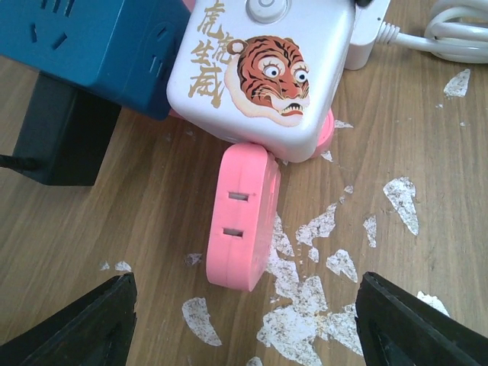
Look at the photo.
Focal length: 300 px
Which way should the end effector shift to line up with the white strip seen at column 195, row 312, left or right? Left, judging by the image.
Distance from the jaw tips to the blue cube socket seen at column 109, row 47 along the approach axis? 5.4 cm more.
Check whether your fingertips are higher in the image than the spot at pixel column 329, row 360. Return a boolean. True.
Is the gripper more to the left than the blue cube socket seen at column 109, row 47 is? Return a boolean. false
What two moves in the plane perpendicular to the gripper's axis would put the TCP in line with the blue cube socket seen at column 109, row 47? Move the gripper 5.2 cm left and 7.1 cm up.
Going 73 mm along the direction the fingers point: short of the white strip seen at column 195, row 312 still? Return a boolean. false
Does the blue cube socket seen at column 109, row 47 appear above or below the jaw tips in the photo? In the photo, the blue cube socket seen at column 109, row 47 is above the jaw tips.
